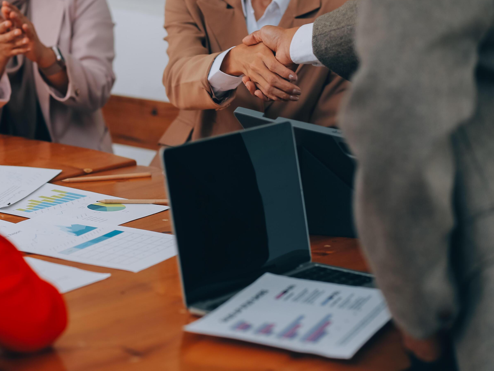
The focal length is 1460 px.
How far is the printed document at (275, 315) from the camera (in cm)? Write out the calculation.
Edges: (184, 328), (390, 314)
True span parallel to the image plane ≈ 28.0 cm
Span in pixels = √((390 − 184)² + (328 − 314)²) = 206 px
Distance from the camera = focal length × true span / span in pixels = 1460 × 28.0 / 206 = 198.4 cm
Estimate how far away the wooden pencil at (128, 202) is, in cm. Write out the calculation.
Edges: (98, 201), (167, 202)
True span parallel to the image plane ≈ 12.0 cm
Span in pixels = √((167 − 98)² + (202 − 201)²) = 69 px
Distance from the camera = focal length × true span / span in pixels = 1460 × 12.0 / 69 = 253.9 cm
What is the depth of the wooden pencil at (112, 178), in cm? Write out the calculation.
Edges: (61, 180), (151, 174)
True span parallel to the image plane ≈ 16.4 cm
Span in pixels = √((151 − 61)² + (180 − 174)²) = 90 px
Distance from the camera = focal length × true span / span in pixels = 1460 × 16.4 / 90 = 266.0 cm
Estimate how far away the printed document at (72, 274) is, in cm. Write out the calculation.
Edges: (24, 259), (109, 276)
True span parallel to the image plane ≈ 12.9 cm
Span in pixels = √((109 − 24)² + (276 − 259)²) = 87 px
Distance from the camera = focal length × true span / span in pixels = 1460 × 12.9 / 87 = 216.5 cm
